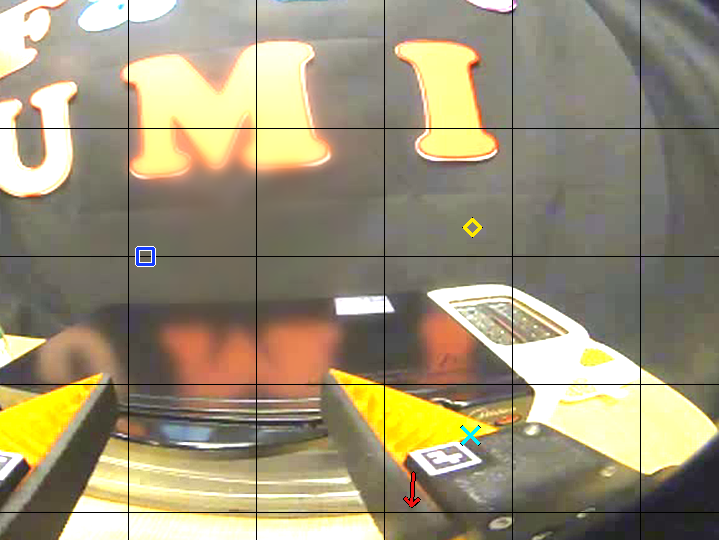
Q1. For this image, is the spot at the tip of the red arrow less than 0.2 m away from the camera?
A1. yes

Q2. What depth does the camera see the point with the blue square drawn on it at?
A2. 0.678 m

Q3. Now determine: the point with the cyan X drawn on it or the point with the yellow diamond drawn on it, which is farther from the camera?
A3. the point with the yellow diamond drawn on it

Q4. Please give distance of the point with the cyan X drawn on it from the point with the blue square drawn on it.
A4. 0.726 m

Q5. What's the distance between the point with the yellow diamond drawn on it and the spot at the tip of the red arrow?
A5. 0.709 m

